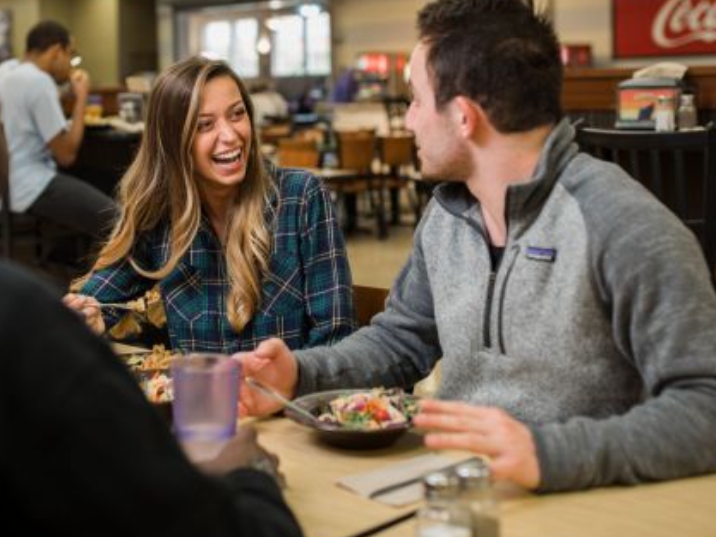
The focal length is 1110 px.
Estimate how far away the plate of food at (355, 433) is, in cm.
166.8
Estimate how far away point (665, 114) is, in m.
4.676
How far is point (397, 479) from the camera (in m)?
1.479
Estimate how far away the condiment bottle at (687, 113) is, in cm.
483.6
